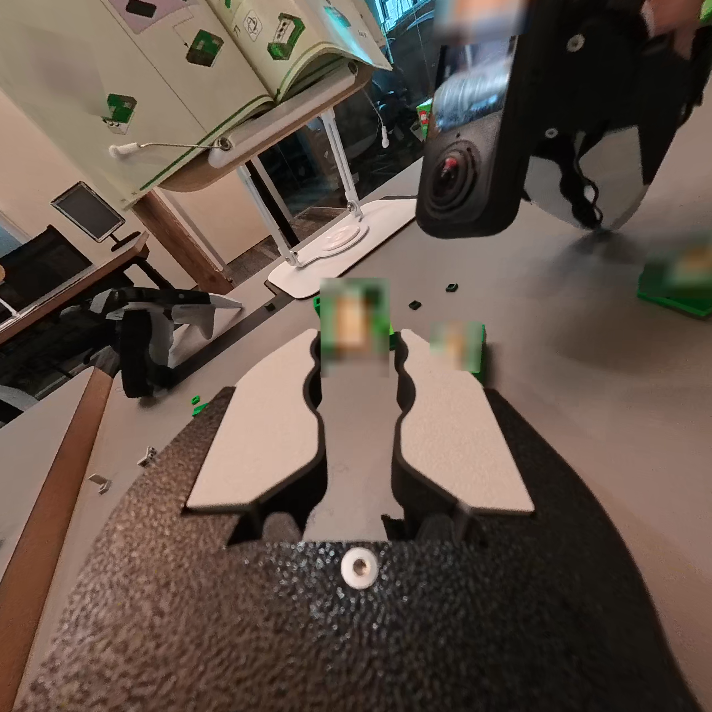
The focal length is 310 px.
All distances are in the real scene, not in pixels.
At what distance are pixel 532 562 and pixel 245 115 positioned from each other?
1.252ft

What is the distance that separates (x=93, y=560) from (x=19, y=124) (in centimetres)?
394.5

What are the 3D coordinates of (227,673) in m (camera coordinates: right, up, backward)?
(-0.016, -0.041, -0.040)

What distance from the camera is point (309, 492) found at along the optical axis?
72 millimetres

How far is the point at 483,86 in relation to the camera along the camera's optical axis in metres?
0.109

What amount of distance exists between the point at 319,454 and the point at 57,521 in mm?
327

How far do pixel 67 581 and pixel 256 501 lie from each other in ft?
0.899

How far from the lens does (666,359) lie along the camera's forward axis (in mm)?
149

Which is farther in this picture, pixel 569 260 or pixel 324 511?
pixel 569 260

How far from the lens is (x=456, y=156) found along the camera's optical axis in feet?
0.393

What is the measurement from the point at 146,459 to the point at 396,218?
0.397m

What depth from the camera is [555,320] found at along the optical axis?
0.192 m

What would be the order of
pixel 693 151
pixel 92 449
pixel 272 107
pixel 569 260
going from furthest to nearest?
pixel 92 449 → pixel 272 107 → pixel 693 151 → pixel 569 260

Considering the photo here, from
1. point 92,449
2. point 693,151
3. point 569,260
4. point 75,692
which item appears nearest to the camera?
point 75,692

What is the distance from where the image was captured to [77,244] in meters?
2.766

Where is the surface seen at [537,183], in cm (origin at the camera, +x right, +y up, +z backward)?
(11.9, 11.3, -20.0)

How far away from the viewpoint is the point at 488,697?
38 millimetres

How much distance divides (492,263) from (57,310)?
5.612 feet

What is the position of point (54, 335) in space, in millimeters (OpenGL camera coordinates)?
(-1343, 91, -1373)

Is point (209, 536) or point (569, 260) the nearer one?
point (209, 536)

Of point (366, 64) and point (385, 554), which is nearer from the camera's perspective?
point (385, 554)

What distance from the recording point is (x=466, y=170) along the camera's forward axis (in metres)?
0.118

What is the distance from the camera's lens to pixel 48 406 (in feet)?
1.399
